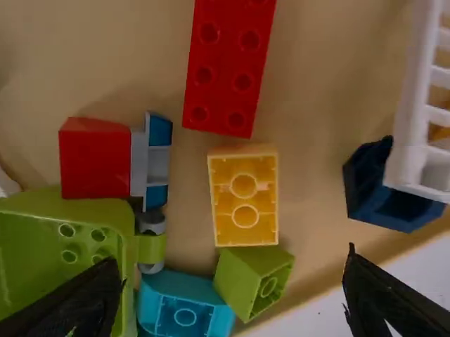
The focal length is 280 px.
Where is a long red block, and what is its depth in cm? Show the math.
Position in the image: (226, 77)
Endpoints: (189, 60), (264, 69)
Apparent size = √((264 - 189)² + (69 - 60)²) = 76 px
True size ≈ 3.2 cm
Depth = focal length · true size / apparent size = 280 · 3.2 / 76 = 11.8 cm
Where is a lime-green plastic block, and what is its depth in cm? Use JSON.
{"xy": [243, 280], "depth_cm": 14.3}
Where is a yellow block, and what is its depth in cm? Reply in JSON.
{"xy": [245, 222], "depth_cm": 13.6}
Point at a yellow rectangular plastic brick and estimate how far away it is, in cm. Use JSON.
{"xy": [245, 200], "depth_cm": 13.2}
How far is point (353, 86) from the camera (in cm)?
13.5
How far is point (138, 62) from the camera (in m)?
0.13
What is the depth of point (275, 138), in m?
0.14
